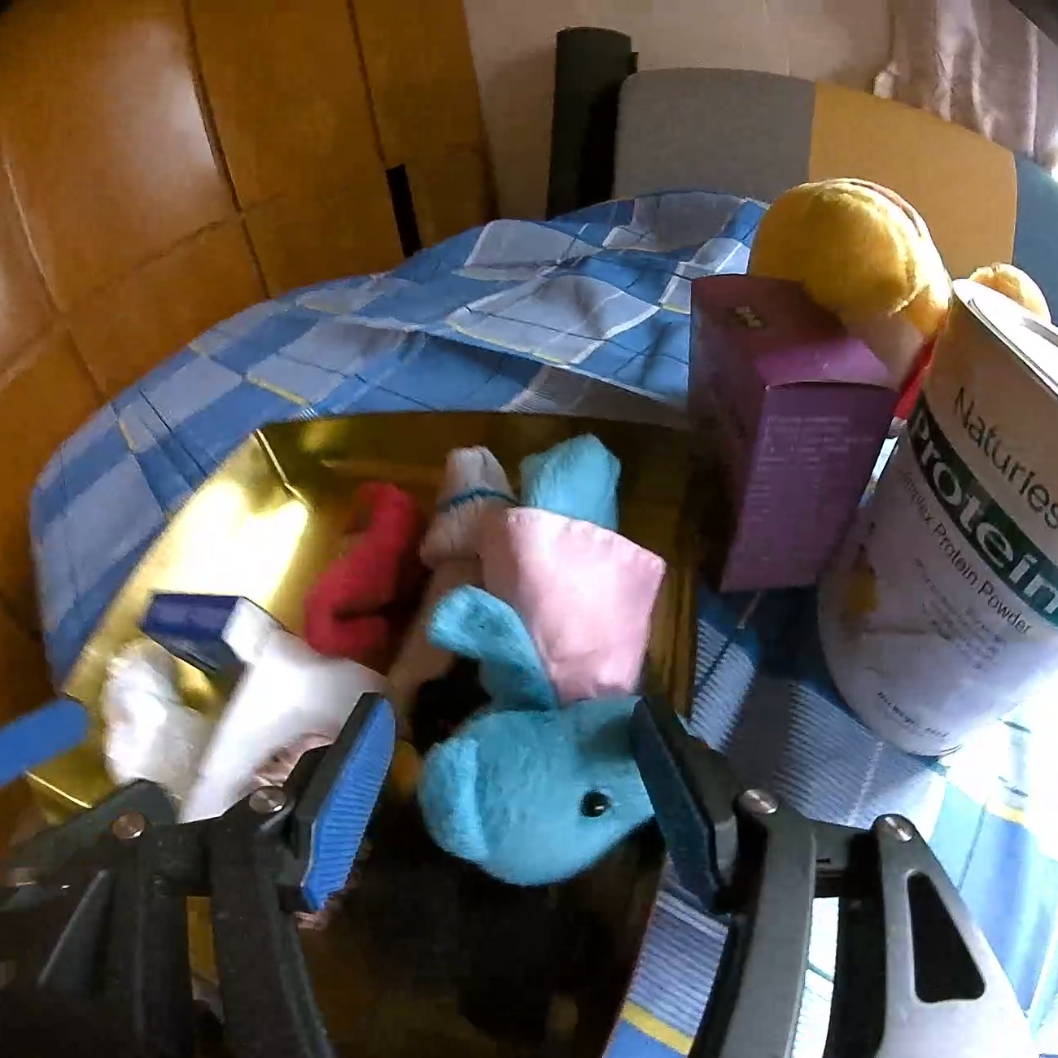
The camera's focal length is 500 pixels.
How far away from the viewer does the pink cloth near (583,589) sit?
14.7 cm.
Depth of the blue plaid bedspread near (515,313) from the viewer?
45.5 cm.
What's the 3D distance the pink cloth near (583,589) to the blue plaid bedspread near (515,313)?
40.4 cm.
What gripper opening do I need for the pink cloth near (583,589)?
5.2 cm.
